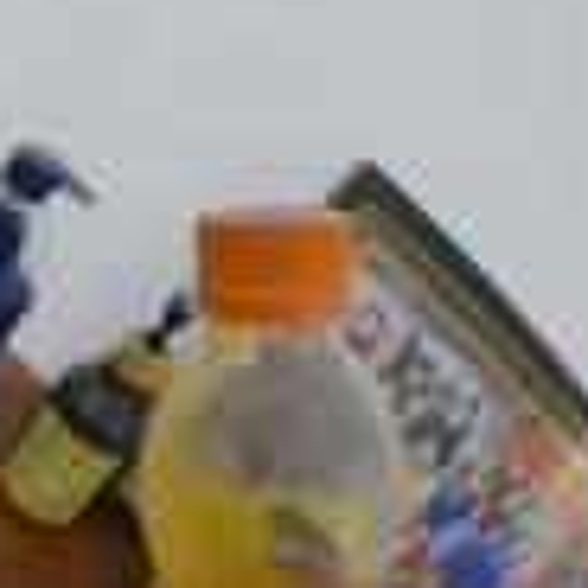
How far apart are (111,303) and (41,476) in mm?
191

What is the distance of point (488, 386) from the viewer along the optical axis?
44.2 centimetres

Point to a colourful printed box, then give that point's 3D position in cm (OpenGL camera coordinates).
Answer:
(533,450), at (21.4, -13.3, -44.9)

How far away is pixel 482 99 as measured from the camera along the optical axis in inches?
17.46

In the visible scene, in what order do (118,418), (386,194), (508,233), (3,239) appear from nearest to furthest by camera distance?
(3,239) → (118,418) → (386,194) → (508,233)

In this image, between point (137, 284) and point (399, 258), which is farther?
point (137, 284)

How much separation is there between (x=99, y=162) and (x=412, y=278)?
288mm

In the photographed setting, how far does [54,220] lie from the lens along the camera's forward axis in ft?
1.584

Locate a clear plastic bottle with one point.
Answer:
[265, 514]

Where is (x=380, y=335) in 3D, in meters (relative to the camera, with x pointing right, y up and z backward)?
(0.068, -0.032, -0.435)

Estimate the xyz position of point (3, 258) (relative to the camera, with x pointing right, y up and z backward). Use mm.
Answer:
(-159, 23, -278)

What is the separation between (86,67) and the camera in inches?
17.80

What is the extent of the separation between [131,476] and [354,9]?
43.4 centimetres

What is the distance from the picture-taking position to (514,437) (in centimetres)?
44.7

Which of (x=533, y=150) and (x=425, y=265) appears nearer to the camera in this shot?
(x=425, y=265)

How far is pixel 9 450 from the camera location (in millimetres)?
372

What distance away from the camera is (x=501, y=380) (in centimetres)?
44.1

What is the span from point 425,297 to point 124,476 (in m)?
0.280

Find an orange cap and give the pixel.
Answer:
(271, 265)

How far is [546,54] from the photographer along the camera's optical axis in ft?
1.411
